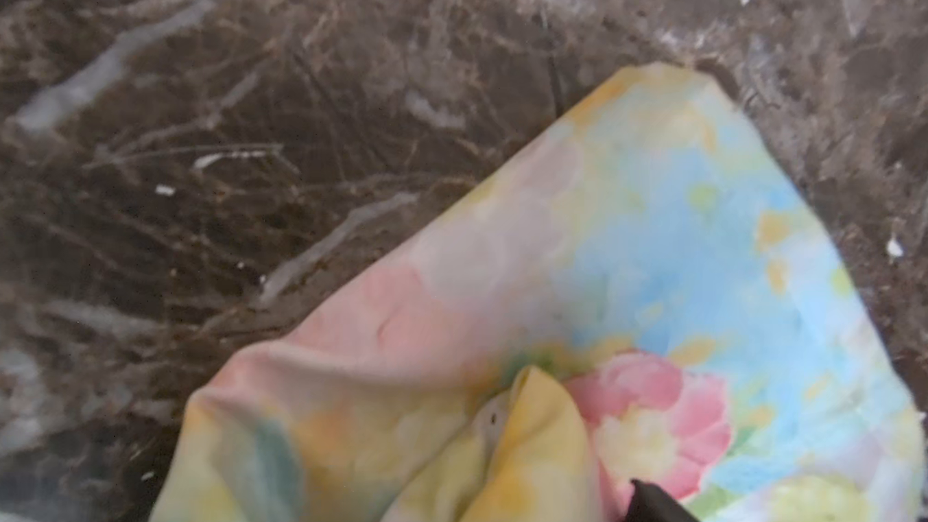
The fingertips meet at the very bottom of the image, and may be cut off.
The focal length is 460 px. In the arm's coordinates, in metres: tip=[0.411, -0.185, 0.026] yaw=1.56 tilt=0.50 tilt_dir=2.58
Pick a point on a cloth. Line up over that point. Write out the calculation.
Cloth: pixel (616, 325)
Spot straight below the gripper: (400, 503)
Offset right in the image ~ 0.054 m
Offset up in the image ~ 0.033 m
Image right, in the arm's axes = (cos(yaw), sin(yaw)) = (cos(1.56), sin(1.56)) = (0.011, 1.000)
Image up, in the arm's axes = (-sin(yaw), cos(yaw)) = (-1.000, 0.011)
Move = offset right * image right + offset up * image up = 0.054 * (0.011, 1.000) + 0.033 * (-1.000, 0.011) = (-0.032, 0.054) m
New position = tip + move = (0.411, -0.185) + (-0.032, 0.054) = (0.379, -0.131) m
Distance to move = sqrt((-0.032)**2 + 0.054**2) = 0.063 m
Lined up to begin with (within 0.02 m)? 0.063 >= 0.02, so no
